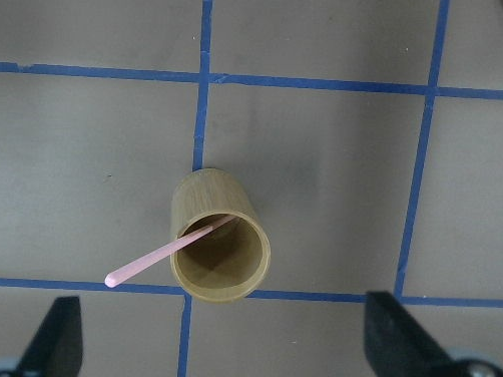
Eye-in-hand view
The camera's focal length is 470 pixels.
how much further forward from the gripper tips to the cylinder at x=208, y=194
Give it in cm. 25.4
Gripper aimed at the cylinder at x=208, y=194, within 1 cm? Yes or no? no
